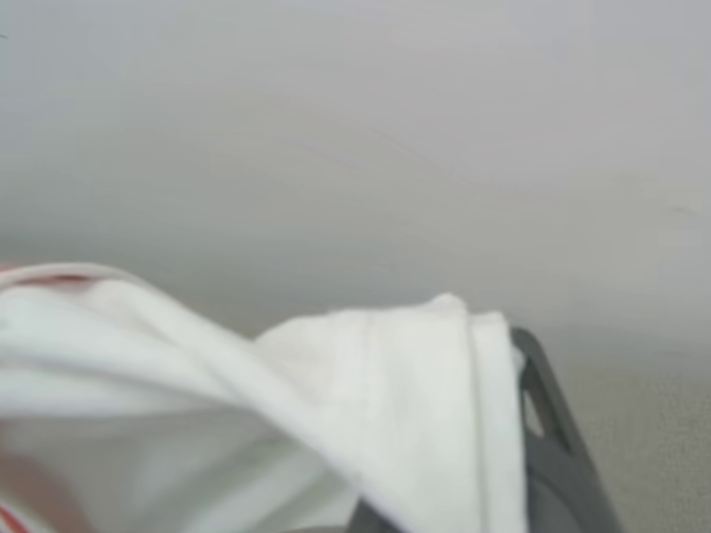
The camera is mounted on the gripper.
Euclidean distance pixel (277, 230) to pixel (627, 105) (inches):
15
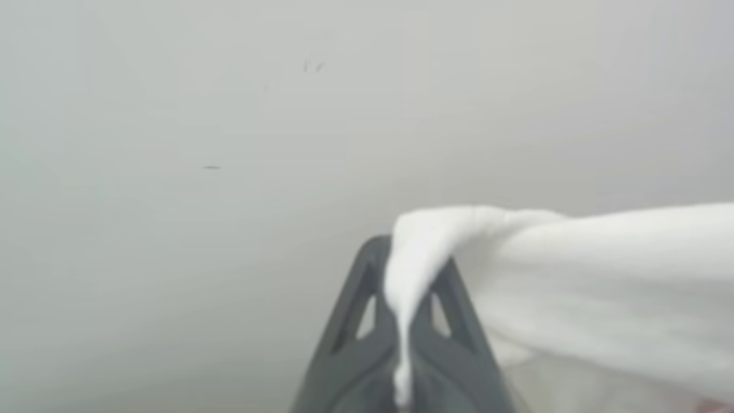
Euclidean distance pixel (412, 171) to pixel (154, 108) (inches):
10
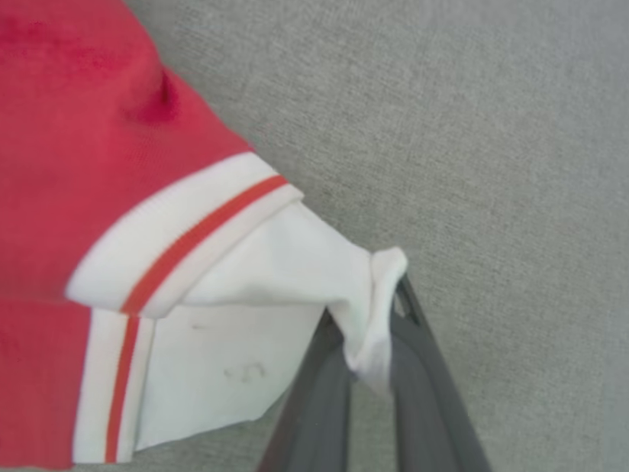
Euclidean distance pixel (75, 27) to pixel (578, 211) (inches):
9
